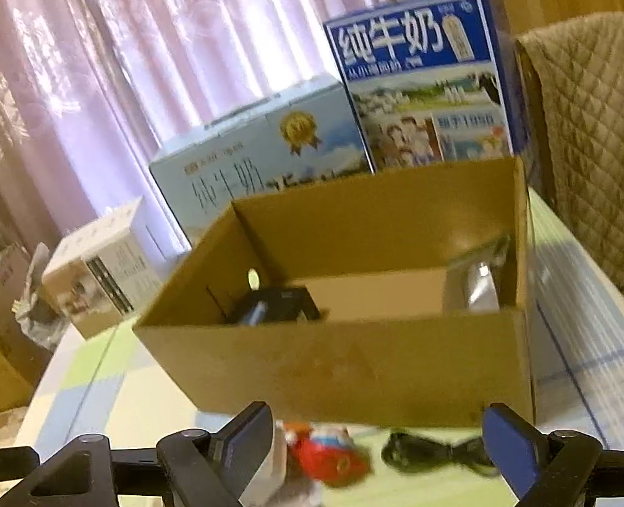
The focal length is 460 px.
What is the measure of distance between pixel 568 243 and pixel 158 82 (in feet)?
4.597

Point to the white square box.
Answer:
(264, 483)

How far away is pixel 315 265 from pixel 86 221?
1455 mm

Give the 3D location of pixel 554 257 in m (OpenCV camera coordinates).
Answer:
(0.261, 0.000, 0.453)

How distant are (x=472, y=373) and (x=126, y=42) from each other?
4.985 ft

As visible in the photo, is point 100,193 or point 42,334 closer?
point 42,334

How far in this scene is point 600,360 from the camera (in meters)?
0.328

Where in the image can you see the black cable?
(436,452)

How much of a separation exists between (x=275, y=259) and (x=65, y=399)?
376 millimetres

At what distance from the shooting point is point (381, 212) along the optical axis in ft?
1.608

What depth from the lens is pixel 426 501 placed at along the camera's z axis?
0.295 m

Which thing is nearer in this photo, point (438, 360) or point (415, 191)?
point (438, 360)

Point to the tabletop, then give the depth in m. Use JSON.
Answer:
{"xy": [428, 503], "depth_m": 0.294}

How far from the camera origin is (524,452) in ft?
0.295

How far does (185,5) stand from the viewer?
1325 millimetres

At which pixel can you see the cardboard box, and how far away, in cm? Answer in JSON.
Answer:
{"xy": [347, 361], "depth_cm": 31.8}

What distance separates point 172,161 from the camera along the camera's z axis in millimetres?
586

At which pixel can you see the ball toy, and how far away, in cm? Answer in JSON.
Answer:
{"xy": [332, 459], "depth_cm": 32.1}

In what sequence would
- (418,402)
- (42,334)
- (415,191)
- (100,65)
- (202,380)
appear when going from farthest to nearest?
(100,65) > (42,334) > (415,191) > (202,380) > (418,402)

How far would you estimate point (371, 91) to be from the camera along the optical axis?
0.606 meters

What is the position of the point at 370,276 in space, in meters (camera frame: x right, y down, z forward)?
(0.070, 0.027, 0.547)

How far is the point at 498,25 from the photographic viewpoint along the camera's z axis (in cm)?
47.5
